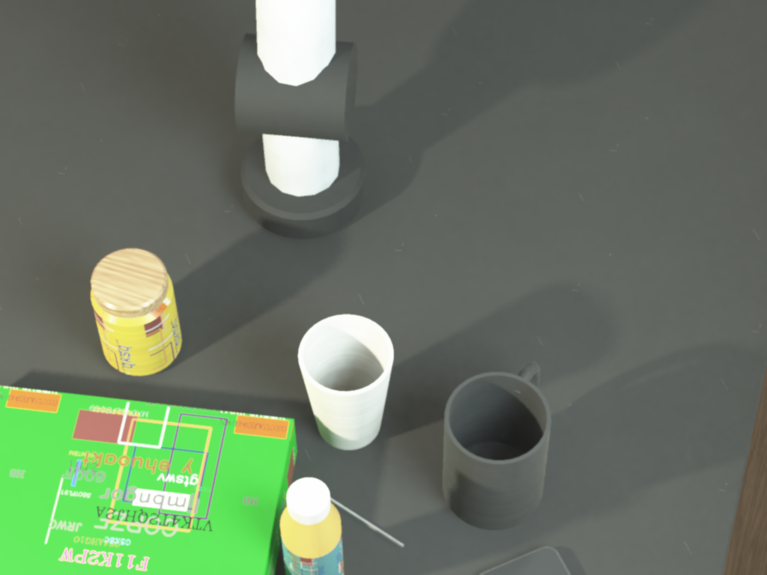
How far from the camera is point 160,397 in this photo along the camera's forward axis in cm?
157.2

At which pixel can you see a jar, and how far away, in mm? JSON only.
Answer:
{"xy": [135, 311], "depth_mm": 1506}

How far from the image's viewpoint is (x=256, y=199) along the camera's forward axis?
1639 millimetres

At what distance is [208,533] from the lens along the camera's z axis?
4.747ft

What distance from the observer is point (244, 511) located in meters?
1.46

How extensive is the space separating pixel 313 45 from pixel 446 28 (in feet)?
0.99

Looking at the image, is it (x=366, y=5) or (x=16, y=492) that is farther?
(x=366, y=5)

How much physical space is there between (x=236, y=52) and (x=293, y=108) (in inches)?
10.06

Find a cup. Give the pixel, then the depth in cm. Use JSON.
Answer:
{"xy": [347, 367], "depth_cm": 153.9}

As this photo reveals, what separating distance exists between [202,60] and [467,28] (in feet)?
0.79

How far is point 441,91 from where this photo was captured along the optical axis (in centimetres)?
174.4

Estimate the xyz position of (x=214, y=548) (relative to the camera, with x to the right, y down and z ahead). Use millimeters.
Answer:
(-123, 190, 1440)

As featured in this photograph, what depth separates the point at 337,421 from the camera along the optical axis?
1497 mm

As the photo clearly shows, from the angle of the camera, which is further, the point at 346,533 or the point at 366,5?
the point at 366,5

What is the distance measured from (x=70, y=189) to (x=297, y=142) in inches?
9.00

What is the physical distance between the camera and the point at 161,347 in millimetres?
1555

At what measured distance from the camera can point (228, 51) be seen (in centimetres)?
177.3

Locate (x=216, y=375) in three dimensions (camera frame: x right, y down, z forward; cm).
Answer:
(-13.4, 7.0, 158.3)

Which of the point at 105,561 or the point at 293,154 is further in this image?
the point at 293,154
